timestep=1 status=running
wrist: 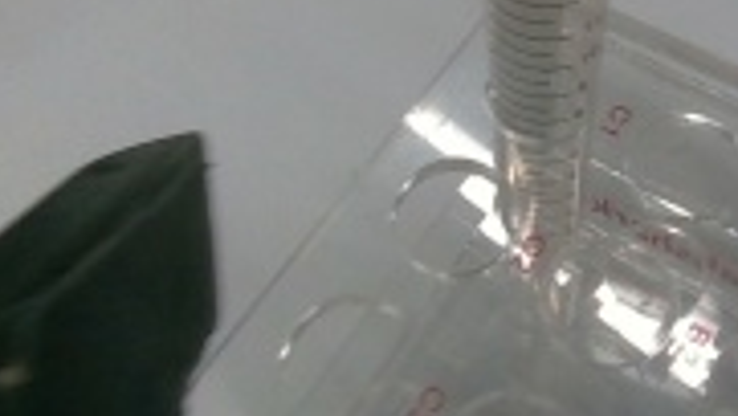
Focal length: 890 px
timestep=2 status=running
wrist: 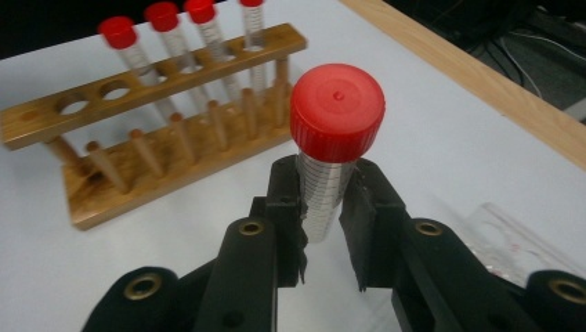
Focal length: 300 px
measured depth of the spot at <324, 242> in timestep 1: 203 mm
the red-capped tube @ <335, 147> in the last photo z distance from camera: 53 mm
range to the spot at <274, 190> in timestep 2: 81 mm
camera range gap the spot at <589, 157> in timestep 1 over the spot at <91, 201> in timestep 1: 46 mm
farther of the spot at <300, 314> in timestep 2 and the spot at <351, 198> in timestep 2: the spot at <300, 314> in timestep 2
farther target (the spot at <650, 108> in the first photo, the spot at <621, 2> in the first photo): the spot at <621, 2> in the first photo
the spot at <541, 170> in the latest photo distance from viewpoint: 296 mm
